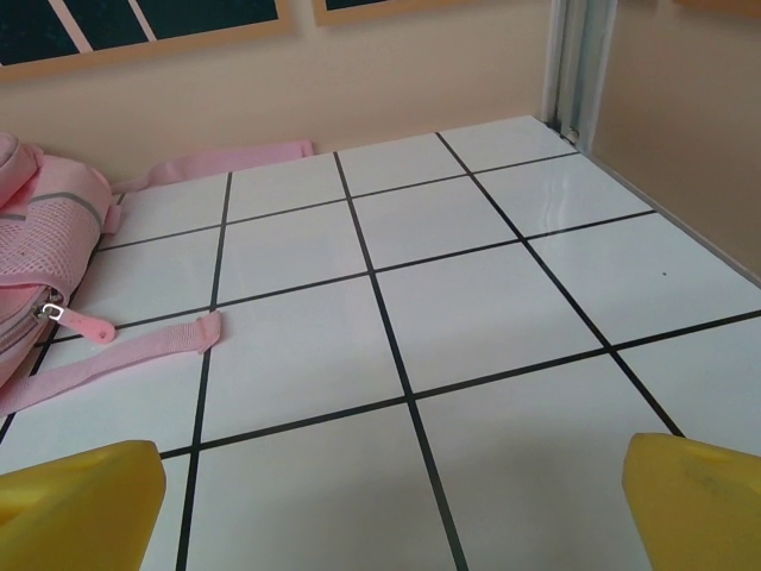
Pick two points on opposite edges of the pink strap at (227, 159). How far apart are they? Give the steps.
Physical span ≈ 18.1 cm
Endpoints: (125, 180), (310, 143)
Span in pixels = sqrt((310 - 125)^2 + (180 - 143)^2) = 189 px
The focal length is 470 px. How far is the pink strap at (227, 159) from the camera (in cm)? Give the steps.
Distance = focal length * physical span / span in pixels = 470 * 18.1 / 189 = 45.0 cm
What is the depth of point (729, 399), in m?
0.200
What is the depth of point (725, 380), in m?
0.208
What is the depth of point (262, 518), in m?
0.183
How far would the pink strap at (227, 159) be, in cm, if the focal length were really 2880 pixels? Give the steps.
Distance = focal length * physical span / span in pixels = 2880 * 18.1 / 189 = 275.8 cm
